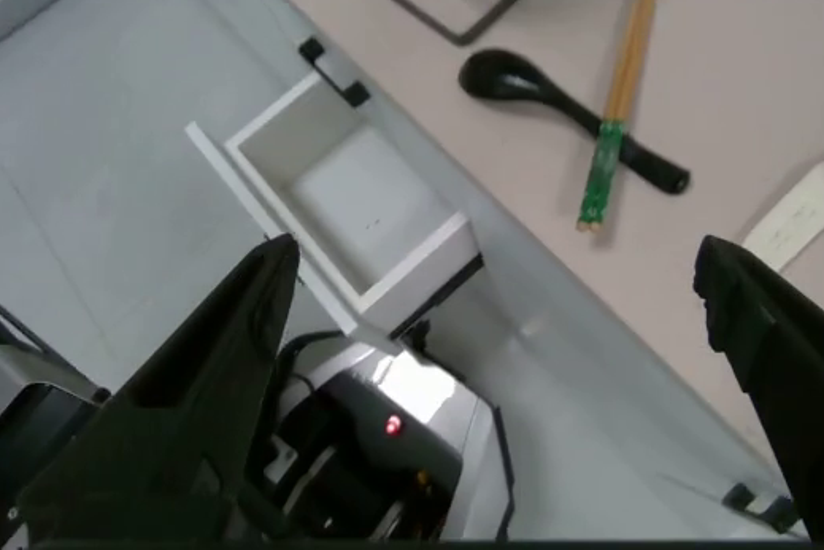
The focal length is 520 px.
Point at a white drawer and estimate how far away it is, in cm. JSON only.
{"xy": [319, 177], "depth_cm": 81.9}
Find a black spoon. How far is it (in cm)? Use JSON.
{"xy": [500, 78], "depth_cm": 32.2}
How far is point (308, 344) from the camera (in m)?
0.926
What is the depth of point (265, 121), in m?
0.705
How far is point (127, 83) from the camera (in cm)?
142.6
